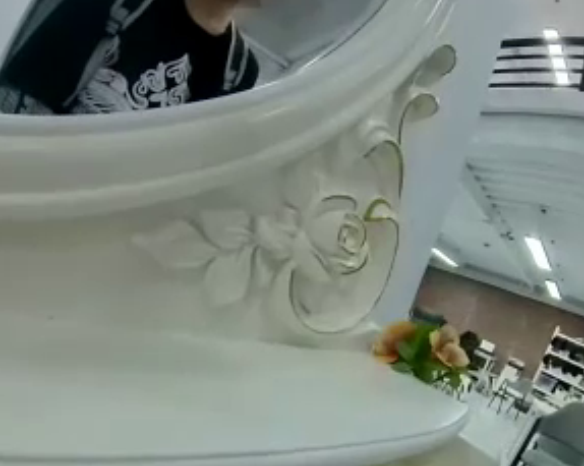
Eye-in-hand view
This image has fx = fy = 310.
From the lens, the ledge seen at (94, 418) is about 83 millimeters away.
Measured from the camera, the closer of the spot at pixel (281, 102) and the spot at pixel (351, 245) is the spot at pixel (281, 102).
From where the picture was taken, the spot at pixel (139, 275) is about 174 millimeters away.
The distance from the camera to the spot at pixel (320, 196) is 229 millimeters.
distance from the spot at pixel (139, 275) to the ledge seen at (94, 418) is roughly 99 millimeters
The distance from the camera to the spot at pixel (243, 326) is 213 millimeters.
